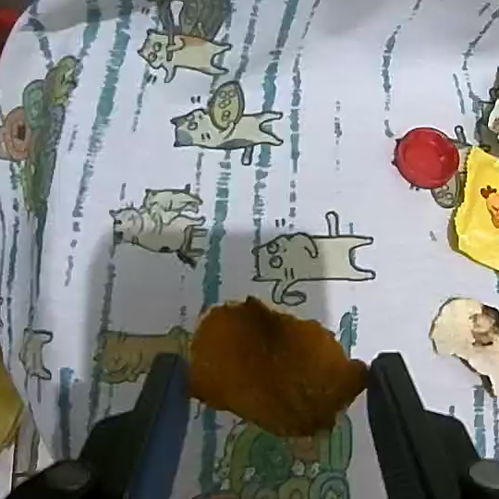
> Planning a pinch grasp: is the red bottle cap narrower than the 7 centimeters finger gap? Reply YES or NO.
YES
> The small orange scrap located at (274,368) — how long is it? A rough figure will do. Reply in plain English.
From one end to the other, the small orange scrap located at (274,368) is roughly 4 centimeters.
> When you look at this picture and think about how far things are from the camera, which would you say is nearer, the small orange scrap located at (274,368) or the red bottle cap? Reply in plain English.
Between the small orange scrap located at (274,368) and the red bottle cap, the one closer to the camera is the small orange scrap.
